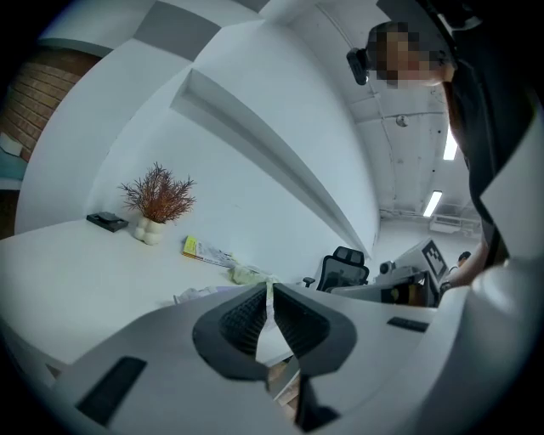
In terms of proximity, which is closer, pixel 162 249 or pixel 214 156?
pixel 162 249

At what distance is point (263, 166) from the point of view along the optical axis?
0.792 meters

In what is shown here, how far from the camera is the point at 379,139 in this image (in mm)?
1591

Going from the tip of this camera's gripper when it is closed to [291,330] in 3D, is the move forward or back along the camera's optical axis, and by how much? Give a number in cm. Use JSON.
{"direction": "back", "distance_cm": 3.1}

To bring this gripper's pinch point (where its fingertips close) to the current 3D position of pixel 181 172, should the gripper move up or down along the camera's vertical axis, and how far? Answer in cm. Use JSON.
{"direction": "up", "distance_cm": 28.0}

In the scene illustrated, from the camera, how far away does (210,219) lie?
0.637 m

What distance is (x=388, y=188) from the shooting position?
243.8cm

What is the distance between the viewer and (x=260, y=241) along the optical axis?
851 mm

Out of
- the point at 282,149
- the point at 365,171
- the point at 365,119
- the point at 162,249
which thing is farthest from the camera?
the point at 365,171

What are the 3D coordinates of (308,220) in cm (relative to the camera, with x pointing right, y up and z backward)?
(33.6, -1.1, -114.9)

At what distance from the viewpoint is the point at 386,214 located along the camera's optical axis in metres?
3.279

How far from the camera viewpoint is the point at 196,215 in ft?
1.939

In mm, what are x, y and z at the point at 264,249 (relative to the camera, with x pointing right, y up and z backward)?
(-47, -211, -881)

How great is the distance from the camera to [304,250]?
1173 millimetres

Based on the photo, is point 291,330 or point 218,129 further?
point 218,129

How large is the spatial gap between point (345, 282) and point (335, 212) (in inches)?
30.76

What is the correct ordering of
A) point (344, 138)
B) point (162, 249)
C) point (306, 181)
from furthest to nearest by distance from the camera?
point (344, 138), point (306, 181), point (162, 249)

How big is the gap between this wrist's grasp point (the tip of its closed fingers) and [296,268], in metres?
1.123

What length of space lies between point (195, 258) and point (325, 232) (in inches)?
51.96

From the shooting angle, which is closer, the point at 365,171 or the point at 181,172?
the point at 181,172

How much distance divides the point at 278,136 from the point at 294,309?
0.793 m

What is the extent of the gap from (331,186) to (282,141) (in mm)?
639

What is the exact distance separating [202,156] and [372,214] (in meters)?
3.278

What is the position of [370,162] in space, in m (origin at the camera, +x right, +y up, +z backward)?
(2.009, 1.157, -2.108)

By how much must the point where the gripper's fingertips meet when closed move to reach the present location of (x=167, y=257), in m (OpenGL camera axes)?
(-0.334, -0.068, -0.221)

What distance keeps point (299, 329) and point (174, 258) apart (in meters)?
0.439

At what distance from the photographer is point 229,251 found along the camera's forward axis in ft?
2.375
